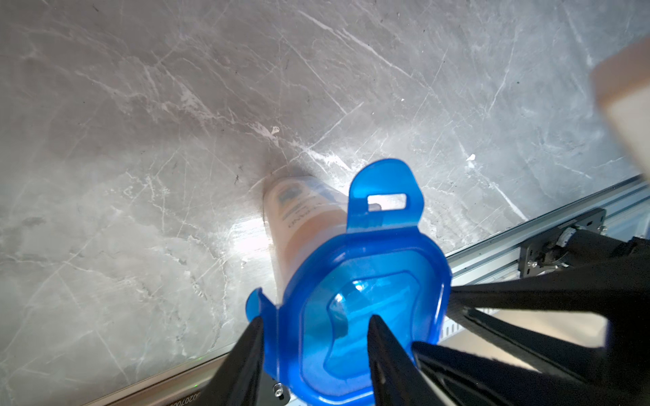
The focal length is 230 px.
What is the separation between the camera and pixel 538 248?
1.243 ft

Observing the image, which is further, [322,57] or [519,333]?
[322,57]

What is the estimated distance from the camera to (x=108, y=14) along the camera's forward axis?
0.15m

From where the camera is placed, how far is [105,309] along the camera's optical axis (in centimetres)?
20.0

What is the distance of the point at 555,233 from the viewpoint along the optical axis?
384 millimetres

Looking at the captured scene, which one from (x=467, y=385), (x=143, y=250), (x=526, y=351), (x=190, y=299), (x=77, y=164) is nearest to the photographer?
(x=467, y=385)

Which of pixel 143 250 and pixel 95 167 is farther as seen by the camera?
pixel 143 250

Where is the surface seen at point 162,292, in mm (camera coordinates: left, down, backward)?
(144, 80, -211)

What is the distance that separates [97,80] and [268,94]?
11.8cm

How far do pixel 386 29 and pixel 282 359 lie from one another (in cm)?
25.4

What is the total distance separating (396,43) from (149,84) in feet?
0.71

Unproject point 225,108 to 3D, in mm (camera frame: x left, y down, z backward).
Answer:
(76, -71, -188)

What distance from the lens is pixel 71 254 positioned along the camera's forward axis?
18.1 cm

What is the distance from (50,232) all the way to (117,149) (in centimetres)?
7.9

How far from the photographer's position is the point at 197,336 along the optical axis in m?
0.23

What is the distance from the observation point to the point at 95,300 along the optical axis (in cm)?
19.5

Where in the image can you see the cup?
[281, 260]

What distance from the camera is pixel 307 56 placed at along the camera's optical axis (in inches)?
7.78
